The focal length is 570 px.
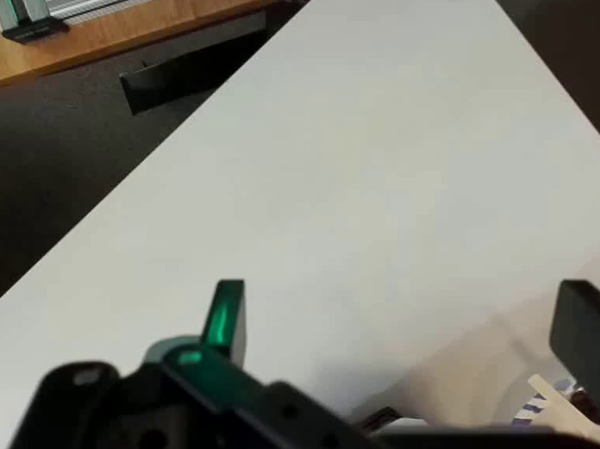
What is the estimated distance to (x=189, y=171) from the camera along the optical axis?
1.500 feet

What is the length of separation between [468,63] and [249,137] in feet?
0.592

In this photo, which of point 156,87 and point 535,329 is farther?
point 156,87

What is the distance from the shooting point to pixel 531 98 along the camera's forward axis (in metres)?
0.462

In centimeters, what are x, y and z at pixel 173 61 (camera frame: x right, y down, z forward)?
(-26.3, -33.9, 120.0)

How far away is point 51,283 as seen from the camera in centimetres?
46.2

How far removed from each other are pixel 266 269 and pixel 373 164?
12.1 cm

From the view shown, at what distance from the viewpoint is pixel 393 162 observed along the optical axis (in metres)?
0.464

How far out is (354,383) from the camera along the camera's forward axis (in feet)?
1.584

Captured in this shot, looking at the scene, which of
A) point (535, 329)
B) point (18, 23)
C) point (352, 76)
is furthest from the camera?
point (18, 23)

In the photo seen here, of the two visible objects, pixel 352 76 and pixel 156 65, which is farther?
pixel 156 65

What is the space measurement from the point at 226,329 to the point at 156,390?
23 mm

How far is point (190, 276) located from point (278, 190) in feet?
0.330

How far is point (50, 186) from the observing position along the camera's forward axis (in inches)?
52.10

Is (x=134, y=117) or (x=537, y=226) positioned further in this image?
(x=134, y=117)

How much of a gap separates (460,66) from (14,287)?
399mm

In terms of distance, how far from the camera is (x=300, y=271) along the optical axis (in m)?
0.469

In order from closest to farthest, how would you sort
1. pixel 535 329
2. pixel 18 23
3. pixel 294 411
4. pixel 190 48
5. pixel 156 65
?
pixel 294 411 < pixel 535 329 < pixel 18 23 < pixel 156 65 < pixel 190 48

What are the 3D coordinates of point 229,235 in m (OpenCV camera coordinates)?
(-0.057, 0.009, 0.464)

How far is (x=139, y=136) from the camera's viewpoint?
1.321 metres

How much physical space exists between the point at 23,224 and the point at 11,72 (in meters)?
0.709

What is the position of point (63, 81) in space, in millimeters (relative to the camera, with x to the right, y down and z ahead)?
(-533, -323, 1299)

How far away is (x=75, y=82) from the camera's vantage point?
1300 mm
